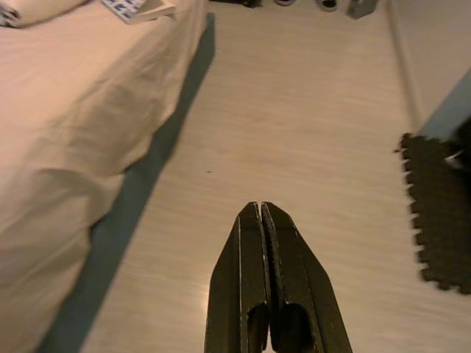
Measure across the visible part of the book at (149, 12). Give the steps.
Actual size ≈ 16.6 cm
Edges: (112, 12), (174, 12)
Size in the image = 174 − 112 = 62 px
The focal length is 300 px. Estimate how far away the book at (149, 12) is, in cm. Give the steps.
Distance = focal length × actual size / size in the image = 300 × 16.6 / 62 = 80.3 cm
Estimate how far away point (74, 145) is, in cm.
51.4
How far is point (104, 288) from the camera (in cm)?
75.6
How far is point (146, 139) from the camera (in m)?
0.782
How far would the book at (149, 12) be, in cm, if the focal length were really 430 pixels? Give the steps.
Distance = focal length × actual size / size in the image = 430 × 16.6 / 62 = 115.1 cm
